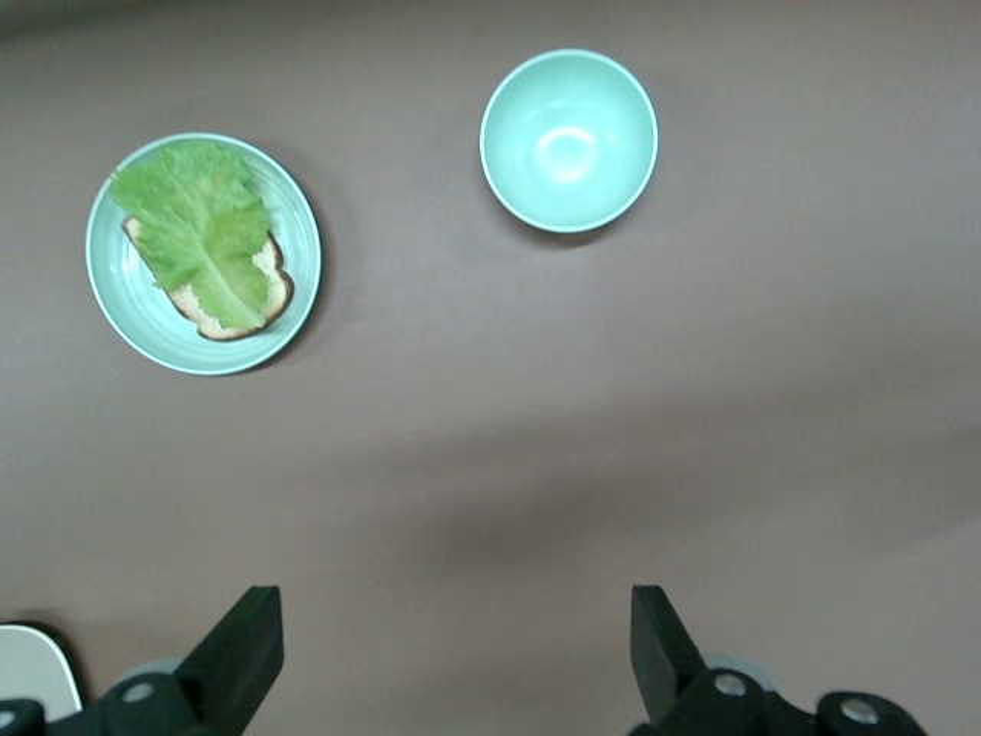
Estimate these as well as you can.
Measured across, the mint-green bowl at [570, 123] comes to thirteen centimetres.
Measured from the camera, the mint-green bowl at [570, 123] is forty-eight centimetres away.
